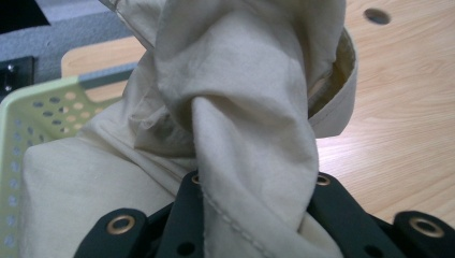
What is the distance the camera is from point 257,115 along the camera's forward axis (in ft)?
0.25

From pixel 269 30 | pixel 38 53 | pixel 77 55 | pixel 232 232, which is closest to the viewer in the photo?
pixel 232 232

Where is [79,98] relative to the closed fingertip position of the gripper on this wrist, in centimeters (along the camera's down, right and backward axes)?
(-4.0, -16.4, -12.8)

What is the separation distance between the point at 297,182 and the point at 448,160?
1.122 feet

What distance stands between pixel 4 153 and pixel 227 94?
23.0 cm

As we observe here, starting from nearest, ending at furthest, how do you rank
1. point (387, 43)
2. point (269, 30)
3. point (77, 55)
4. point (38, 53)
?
point (269, 30)
point (77, 55)
point (387, 43)
point (38, 53)

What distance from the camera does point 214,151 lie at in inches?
2.65

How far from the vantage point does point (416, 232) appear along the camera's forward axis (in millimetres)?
56

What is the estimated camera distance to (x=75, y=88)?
233 mm

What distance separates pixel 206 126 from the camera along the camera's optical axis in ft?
0.23

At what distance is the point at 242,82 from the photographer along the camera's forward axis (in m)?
0.07

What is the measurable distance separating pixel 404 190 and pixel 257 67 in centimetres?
29.2

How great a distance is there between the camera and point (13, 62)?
1138mm

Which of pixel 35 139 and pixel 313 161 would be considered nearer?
pixel 313 161

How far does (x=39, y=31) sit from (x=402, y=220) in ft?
5.65

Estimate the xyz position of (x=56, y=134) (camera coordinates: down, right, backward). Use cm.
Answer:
(0.6, -19.5, -26.3)

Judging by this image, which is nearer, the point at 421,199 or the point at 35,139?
the point at 35,139

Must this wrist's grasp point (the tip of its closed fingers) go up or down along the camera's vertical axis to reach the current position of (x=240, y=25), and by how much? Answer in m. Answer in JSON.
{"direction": "up", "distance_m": 0.045}

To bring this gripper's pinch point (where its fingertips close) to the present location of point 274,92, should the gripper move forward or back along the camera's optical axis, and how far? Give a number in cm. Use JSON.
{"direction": "back", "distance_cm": 3.9}

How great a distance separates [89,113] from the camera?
25.9 centimetres

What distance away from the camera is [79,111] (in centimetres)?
25.3

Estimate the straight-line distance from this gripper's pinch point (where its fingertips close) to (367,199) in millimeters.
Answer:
226

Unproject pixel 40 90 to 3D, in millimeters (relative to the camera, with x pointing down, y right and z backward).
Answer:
(-37, -181, -223)

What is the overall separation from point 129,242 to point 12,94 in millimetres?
254

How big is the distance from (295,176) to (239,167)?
18mm

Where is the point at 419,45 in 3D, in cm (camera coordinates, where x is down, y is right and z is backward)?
(-14.5, 33.4, -40.1)

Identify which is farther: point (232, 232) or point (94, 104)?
point (94, 104)
